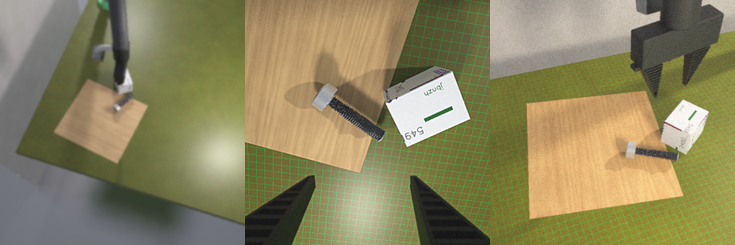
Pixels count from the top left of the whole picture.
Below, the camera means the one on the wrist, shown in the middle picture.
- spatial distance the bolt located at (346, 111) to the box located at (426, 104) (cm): 8.8
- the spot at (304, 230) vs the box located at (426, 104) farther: spot at (304, 230)
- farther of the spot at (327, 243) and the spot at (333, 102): spot at (327, 243)
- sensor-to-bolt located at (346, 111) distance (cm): 22.6
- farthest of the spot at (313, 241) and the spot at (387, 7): spot at (313, 241)
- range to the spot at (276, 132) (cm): 26.0
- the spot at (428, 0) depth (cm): 20.2
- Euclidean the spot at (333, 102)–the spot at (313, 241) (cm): 22.5
